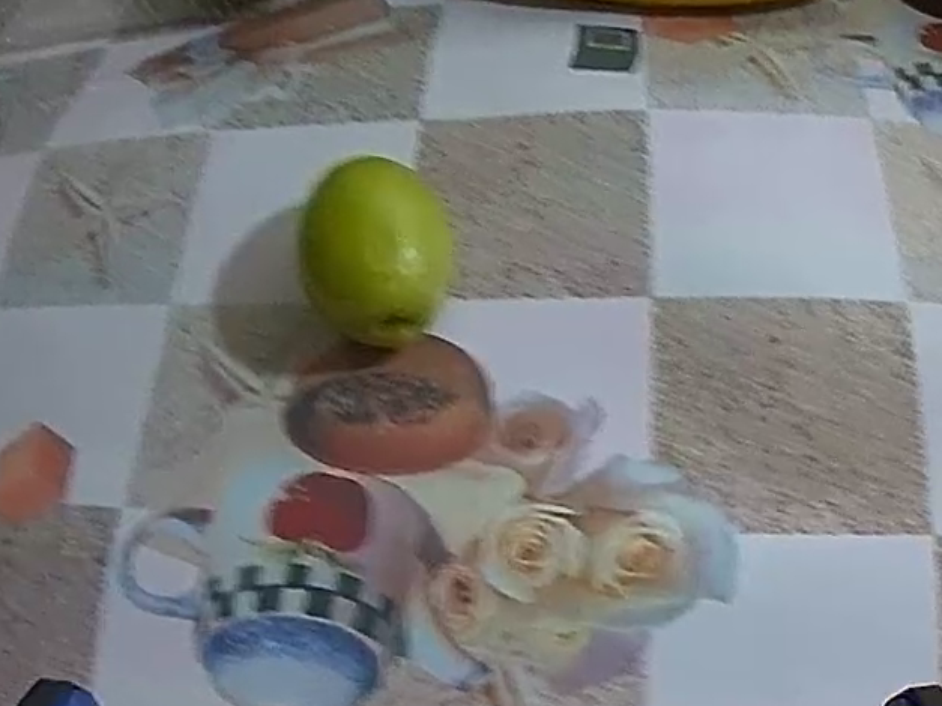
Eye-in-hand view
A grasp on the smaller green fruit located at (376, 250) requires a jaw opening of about 3.9 centimetres.
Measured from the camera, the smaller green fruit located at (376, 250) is 21.1 centimetres away.
